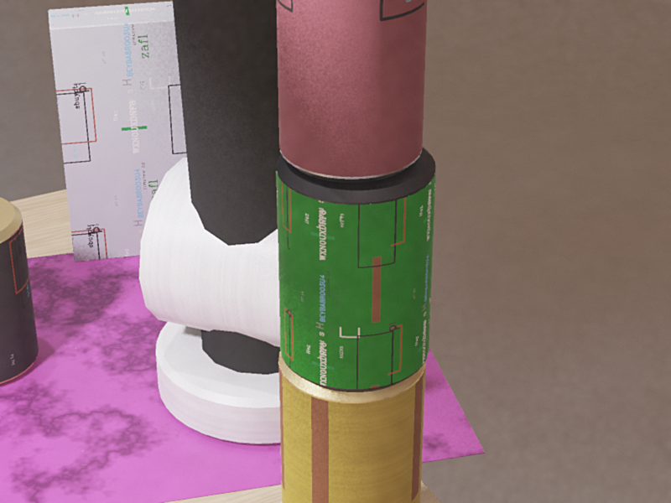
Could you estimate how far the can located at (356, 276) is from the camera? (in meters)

0.659 meters

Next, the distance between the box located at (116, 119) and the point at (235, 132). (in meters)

0.247 meters

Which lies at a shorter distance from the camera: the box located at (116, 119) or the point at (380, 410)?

the point at (380, 410)

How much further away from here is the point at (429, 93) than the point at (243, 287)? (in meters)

2.156 meters

